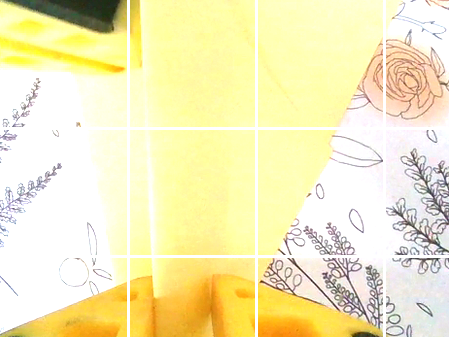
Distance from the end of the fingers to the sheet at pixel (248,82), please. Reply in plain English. Measured from the fingertips, the sheet at pixel (248,82) is 58 mm away.
